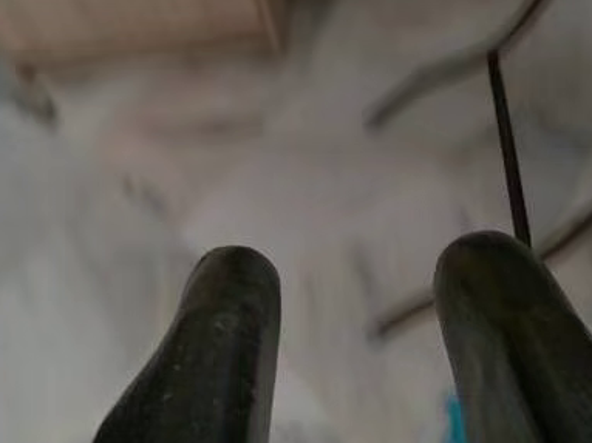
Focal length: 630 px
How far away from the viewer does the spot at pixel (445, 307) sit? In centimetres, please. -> The spot at pixel (445, 307) sits about 10.2 centimetres away.
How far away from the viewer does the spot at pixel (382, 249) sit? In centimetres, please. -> The spot at pixel (382, 249) sits about 92.2 centimetres away.
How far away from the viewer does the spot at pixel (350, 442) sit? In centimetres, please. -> The spot at pixel (350, 442) sits about 77.6 centimetres away.
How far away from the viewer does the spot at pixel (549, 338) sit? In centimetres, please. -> The spot at pixel (549, 338) sits about 6.9 centimetres away.
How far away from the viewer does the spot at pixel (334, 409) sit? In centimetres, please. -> The spot at pixel (334, 409) sits about 80.3 centimetres away.
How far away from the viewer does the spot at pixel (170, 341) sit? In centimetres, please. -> The spot at pixel (170, 341) sits about 7.5 centimetres away.
